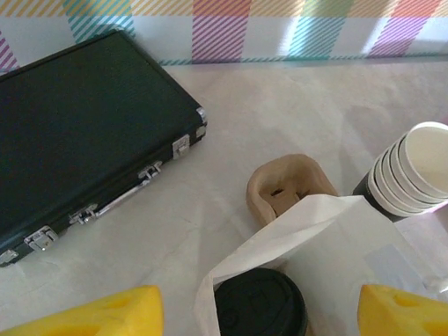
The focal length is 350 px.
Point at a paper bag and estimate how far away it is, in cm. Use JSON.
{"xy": [334, 244], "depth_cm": 28.4}
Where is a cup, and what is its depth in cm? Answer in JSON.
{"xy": [436, 158], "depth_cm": 39.3}
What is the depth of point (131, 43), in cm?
49.2
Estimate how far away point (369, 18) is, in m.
0.606
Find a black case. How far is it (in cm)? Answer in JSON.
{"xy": [81, 126], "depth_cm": 42.0}
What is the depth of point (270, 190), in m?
0.463
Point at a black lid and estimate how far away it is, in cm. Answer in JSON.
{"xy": [260, 308], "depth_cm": 29.0}
